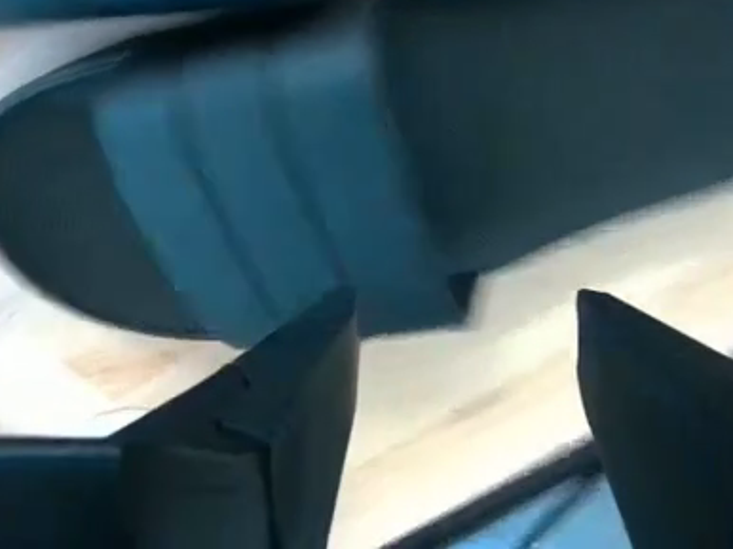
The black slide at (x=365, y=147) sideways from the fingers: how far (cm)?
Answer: My estimate is 2.4 cm left.
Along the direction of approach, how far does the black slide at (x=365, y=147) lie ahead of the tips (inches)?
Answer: Looks like 1.7 in.
